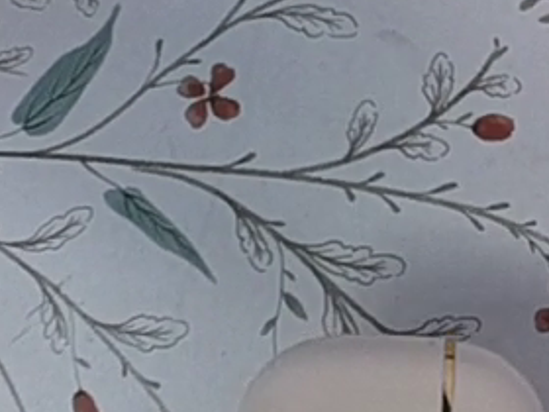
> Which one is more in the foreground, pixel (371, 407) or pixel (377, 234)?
pixel (371, 407)
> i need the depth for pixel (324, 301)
12.3 centimetres
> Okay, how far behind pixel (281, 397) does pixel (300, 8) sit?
5.4 centimetres
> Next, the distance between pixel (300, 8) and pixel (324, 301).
6.1 centimetres
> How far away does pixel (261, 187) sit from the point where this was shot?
13.1 centimetres
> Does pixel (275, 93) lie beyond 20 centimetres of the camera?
no
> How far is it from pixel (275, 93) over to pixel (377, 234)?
3.6 centimetres
